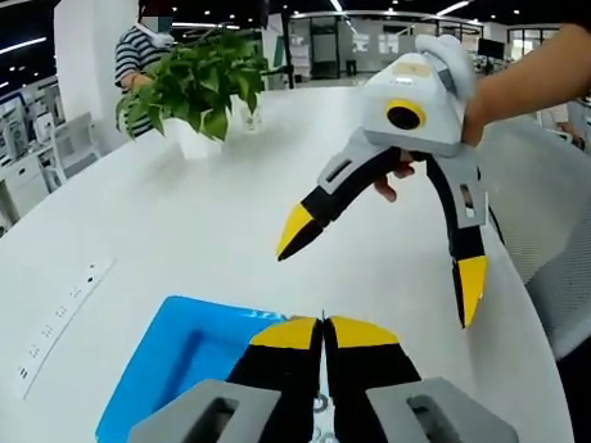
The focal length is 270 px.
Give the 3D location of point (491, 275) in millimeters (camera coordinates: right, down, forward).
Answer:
(236, 73, 265)

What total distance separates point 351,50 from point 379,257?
613.3 cm

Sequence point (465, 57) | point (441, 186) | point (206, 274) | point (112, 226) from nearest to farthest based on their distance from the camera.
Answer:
1. point (465, 57)
2. point (441, 186)
3. point (206, 274)
4. point (112, 226)

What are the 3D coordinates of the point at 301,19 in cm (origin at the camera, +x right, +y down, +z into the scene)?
(2.4, -453.4, 491.1)

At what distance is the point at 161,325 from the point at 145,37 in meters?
1.436

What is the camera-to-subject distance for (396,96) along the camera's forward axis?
0.147m

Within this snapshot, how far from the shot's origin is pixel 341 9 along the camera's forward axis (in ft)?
15.013

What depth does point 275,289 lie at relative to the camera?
304 millimetres

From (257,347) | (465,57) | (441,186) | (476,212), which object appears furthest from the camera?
(441,186)

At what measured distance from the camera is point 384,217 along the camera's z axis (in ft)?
1.289

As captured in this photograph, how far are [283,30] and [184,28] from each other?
3511mm

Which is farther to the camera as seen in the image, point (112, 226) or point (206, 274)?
point (112, 226)

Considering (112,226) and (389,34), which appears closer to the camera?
(112,226)

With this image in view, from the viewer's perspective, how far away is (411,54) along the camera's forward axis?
151 mm

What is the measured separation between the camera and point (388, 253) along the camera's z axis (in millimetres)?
329

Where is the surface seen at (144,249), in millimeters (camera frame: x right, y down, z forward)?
(-239, 49, 382)

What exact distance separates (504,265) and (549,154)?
19.2cm

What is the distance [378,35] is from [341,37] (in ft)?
2.759

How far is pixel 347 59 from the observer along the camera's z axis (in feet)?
16.879

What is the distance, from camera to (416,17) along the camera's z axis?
13.770 feet

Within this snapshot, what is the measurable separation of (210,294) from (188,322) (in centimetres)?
6.2

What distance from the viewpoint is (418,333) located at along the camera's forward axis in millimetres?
230

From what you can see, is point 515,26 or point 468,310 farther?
point 515,26
